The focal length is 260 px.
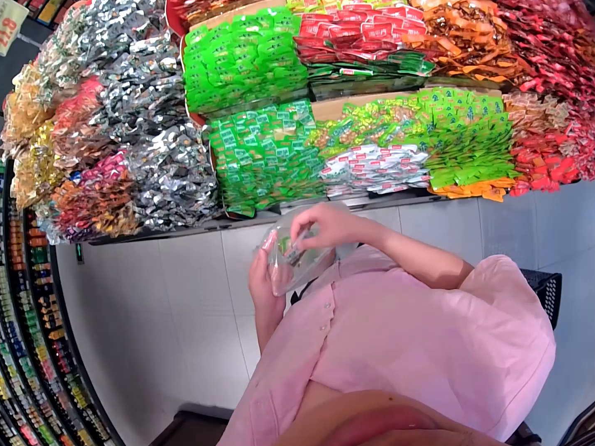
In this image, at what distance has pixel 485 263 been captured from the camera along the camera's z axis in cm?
30.8

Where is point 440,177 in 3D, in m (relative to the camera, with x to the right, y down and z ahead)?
(0.389, -0.126, 0.608)

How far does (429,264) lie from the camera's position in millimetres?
406

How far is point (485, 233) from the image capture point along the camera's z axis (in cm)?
157.3

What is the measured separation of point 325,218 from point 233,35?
47.0 cm

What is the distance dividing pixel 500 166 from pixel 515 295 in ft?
1.90

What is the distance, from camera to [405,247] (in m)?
0.43

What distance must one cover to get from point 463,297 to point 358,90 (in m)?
0.57

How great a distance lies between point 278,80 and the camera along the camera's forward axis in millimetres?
512

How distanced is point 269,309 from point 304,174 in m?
0.36

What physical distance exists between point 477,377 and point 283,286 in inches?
14.92

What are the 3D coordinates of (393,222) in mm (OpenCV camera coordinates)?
(670, -4, 1702)

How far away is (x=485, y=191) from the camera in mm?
617

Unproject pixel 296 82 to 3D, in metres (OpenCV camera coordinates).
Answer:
(-0.003, -0.320, 0.516)

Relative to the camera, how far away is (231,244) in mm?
1896

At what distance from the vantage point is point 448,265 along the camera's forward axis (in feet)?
1.28

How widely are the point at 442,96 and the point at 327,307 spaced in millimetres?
623

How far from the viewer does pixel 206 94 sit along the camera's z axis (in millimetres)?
527
